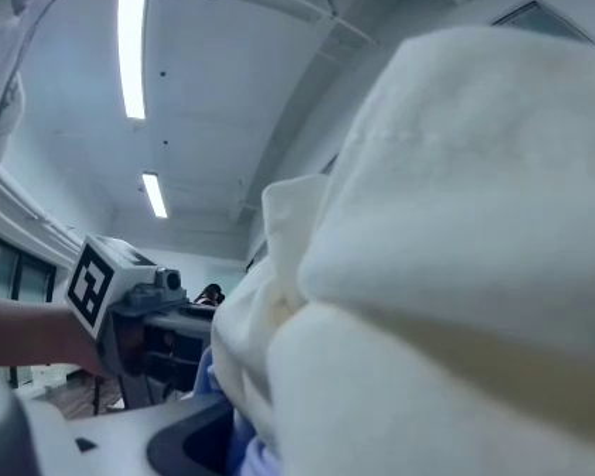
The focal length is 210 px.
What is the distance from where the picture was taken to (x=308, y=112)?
94.53 inches

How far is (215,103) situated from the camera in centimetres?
227.3

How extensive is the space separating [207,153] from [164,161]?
2.331ft

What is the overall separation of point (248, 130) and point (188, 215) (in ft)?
8.760

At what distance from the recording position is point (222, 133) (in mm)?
2678

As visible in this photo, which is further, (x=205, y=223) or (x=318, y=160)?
(x=205, y=223)

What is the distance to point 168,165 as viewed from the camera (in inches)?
124.68

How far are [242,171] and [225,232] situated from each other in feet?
5.885

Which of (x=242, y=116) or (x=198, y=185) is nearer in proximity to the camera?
(x=242, y=116)

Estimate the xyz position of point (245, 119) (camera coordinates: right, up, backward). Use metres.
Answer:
(-0.636, 1.393, -2.474)

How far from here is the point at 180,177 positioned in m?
3.429

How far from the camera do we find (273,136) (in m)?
2.754

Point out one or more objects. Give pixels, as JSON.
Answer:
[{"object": "cream cloth", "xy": [493, 321]}]

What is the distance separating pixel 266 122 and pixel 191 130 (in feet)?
3.170

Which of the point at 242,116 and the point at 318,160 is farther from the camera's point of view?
the point at 242,116

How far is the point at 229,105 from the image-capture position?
2.293 meters

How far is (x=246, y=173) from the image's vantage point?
3377mm

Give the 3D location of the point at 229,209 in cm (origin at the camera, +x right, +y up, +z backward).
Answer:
(-135.9, 58.2, -439.0)
